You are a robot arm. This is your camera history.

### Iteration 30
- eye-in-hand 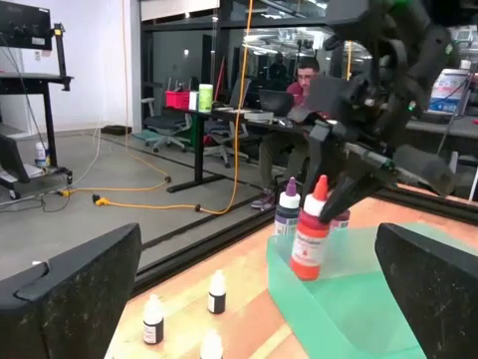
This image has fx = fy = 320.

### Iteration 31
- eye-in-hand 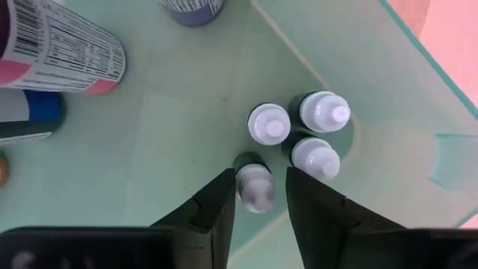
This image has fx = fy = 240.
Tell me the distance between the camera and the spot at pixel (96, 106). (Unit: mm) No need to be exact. About 133 mm
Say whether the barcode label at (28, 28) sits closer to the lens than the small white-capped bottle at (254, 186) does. Yes
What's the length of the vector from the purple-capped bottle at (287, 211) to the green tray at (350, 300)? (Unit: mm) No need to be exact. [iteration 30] About 135 mm
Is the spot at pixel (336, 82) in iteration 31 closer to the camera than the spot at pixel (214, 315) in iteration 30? Yes
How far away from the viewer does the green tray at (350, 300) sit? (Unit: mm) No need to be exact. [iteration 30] About 379 mm
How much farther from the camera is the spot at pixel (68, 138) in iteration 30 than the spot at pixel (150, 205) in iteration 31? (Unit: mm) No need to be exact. 3999 mm
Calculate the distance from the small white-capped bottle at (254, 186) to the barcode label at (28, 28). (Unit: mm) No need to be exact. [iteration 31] About 89 mm
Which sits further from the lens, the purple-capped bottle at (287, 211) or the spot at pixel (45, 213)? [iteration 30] The spot at pixel (45, 213)
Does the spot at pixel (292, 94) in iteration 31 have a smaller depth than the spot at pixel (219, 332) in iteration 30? Yes
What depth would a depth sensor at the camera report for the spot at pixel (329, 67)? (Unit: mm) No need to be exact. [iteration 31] About 130 mm
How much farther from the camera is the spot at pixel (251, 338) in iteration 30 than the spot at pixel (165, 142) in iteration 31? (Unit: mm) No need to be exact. 181 mm
